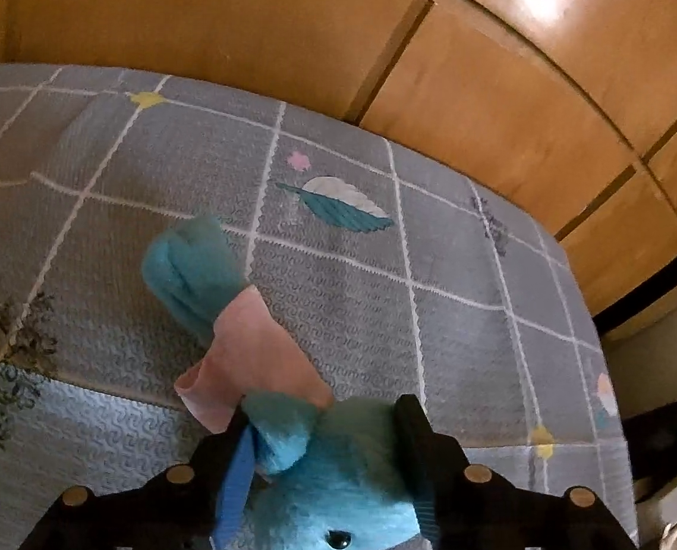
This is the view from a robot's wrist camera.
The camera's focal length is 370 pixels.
Prompt: Camera-to-point at (273, 58) range? Roughly is fine.
Response: Roughly 29 cm

Prompt: What's the camera depth reading for the point at (357, 442)? Roughly is fine.
Response: Roughly 9 cm

Prompt: Between the point at (295, 509) and the point at (533, 408), which is at greater depth?
Response: The point at (533, 408)

Prompt: Estimate the true distance between the point at (273, 58) and the point at (355, 56). Roughly is fine.
Response: Roughly 7 cm

